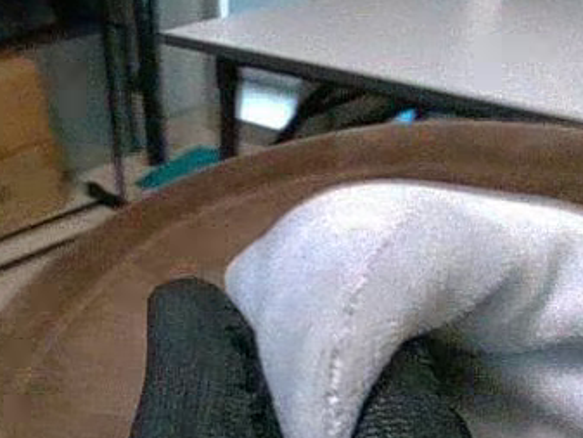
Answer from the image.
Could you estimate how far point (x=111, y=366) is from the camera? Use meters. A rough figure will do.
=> 0.51 m.
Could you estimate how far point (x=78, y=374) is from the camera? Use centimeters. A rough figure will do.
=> 51 cm.
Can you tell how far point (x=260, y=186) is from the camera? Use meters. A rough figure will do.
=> 0.57 m.
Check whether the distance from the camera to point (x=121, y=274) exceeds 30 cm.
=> Yes.
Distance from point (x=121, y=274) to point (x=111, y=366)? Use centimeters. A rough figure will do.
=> 7 cm.
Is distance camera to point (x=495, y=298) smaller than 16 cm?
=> Yes.
